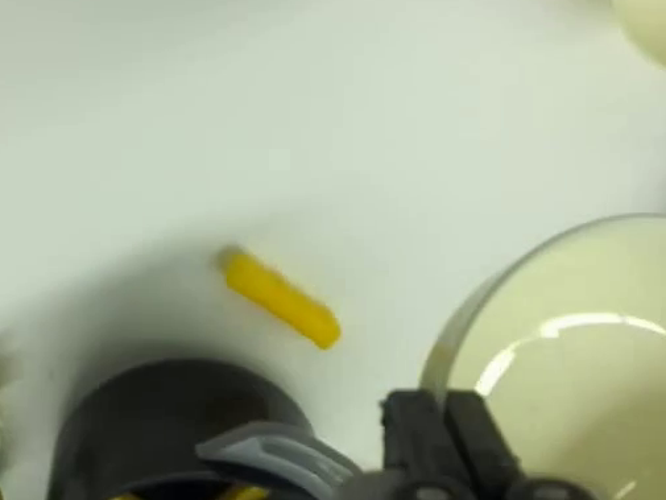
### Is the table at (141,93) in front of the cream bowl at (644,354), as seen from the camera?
no

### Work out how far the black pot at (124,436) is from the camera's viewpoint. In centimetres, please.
~32.0 centimetres

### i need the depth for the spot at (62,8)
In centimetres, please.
~30.8 centimetres

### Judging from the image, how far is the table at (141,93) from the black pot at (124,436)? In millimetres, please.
~116 millimetres

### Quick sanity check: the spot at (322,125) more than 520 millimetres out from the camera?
no

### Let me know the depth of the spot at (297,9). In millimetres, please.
~323 millimetres

